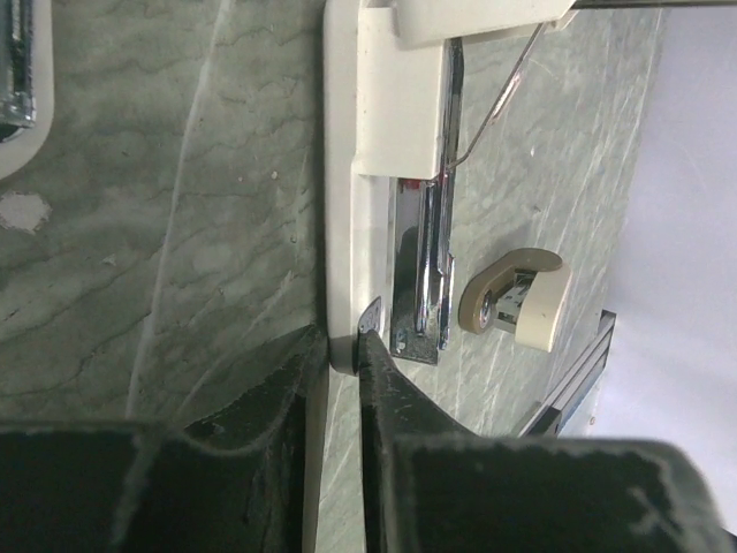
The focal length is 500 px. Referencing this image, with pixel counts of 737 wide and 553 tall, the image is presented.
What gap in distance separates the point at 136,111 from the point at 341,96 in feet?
0.15

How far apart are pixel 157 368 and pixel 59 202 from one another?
0.04m

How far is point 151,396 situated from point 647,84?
1.466ft

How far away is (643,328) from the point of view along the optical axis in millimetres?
552

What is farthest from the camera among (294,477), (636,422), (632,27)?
(636,422)

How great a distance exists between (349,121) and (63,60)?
0.190 feet

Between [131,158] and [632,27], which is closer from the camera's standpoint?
[131,158]

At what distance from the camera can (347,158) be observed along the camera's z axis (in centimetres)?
12.0

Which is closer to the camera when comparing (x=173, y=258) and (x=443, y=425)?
(x=443, y=425)

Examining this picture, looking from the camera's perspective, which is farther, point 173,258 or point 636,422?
point 636,422

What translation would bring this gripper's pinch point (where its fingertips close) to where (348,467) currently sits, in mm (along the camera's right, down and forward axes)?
(0, 54, 39)

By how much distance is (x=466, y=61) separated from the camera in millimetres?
179

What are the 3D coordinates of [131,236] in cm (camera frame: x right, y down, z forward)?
(-4.7, -0.8, 9.8)

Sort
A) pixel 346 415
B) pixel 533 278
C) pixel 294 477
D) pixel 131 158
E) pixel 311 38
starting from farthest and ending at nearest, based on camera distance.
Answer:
pixel 533 278 > pixel 346 415 > pixel 311 38 > pixel 131 158 > pixel 294 477

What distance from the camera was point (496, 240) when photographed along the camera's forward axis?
0.798 feet

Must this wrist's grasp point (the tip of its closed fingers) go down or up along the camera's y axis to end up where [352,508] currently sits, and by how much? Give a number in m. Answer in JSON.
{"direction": "down", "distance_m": 0.075}

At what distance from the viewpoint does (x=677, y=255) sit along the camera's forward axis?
0.51 metres

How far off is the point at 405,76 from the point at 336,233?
4.2 cm

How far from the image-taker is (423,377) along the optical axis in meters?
0.22

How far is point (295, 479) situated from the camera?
73mm

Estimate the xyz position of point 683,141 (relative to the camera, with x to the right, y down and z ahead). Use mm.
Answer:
(300, -129, 473)

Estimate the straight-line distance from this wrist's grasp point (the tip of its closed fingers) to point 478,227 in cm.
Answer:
10.1

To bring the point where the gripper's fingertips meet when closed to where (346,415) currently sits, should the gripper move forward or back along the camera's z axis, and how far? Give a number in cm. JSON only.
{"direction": "forward", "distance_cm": 2.8}

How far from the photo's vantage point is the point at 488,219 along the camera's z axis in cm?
22.9

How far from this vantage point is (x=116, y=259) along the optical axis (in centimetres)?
9.7

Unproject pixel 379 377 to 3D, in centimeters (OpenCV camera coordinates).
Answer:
(0.2, 2.1, 10.2)
